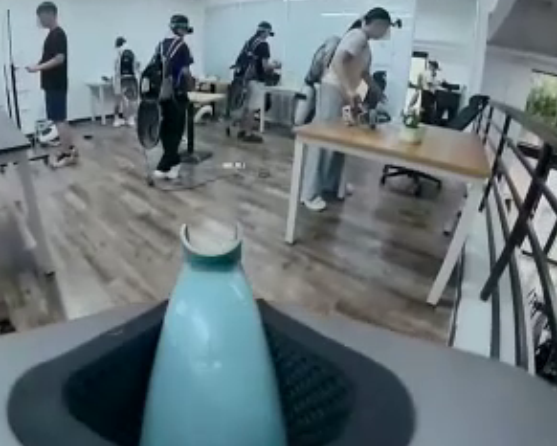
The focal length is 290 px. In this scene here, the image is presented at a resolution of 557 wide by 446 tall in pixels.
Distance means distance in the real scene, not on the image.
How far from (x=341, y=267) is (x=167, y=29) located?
581.4 centimetres

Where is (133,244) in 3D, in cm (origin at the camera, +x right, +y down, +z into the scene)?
(-92.3, 16.5, 172.7)

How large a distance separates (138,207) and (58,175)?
1.25 m

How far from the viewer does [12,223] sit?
1.62m

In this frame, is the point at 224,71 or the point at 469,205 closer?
the point at 469,205

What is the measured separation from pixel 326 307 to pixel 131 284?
3.361 ft

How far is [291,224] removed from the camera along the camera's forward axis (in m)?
1.89

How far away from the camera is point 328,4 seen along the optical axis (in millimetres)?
3999

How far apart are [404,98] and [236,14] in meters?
3.73

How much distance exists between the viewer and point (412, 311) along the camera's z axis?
60.08 inches

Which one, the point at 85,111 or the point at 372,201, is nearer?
the point at 372,201

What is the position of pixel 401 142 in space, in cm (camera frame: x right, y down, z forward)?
(67.0, -40.7, 149.5)

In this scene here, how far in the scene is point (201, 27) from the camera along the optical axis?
5.41 metres

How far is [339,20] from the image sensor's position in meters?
4.03

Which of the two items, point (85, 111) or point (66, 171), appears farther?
point (85, 111)

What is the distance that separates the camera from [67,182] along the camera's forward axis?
231.0cm

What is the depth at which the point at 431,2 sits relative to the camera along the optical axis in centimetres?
339.1
